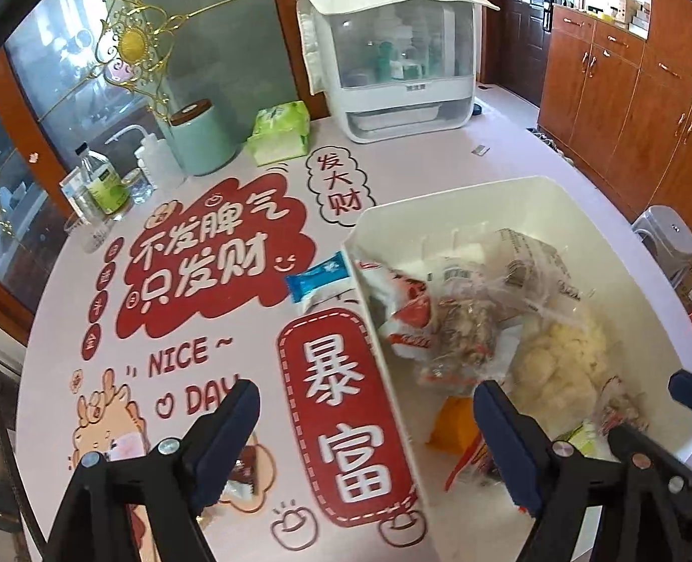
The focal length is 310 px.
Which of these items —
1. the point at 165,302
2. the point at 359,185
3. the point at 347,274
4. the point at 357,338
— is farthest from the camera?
the point at 359,185

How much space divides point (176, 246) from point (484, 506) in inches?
20.09

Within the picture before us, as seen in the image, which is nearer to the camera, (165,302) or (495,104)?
(165,302)

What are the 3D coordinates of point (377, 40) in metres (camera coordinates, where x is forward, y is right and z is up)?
(0.363, 0.041, 0.367)

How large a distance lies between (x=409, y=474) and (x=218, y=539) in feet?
0.63

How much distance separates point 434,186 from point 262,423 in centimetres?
36.7

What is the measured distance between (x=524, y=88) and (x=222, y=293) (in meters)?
3.10

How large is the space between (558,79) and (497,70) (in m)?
1.36

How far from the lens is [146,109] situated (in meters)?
0.48

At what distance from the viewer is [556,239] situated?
288 millimetres

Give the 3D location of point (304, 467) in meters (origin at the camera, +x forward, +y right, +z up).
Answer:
(0.229, -0.038, -0.160)

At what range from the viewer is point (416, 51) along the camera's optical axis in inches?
15.09

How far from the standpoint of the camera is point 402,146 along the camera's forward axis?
1.591ft

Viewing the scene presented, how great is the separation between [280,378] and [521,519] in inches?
10.15

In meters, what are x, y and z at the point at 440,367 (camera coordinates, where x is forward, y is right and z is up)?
(0.213, 0.069, -0.063)

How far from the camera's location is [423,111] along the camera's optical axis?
0.47 meters

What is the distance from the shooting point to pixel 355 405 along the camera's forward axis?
0.841 ft

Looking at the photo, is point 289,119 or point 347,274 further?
point 289,119

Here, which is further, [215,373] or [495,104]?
[495,104]

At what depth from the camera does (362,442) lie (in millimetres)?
236

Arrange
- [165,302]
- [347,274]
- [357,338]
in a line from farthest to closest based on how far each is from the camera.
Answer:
[165,302]
[347,274]
[357,338]

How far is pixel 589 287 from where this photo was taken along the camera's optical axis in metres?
0.25

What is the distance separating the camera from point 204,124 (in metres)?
0.47
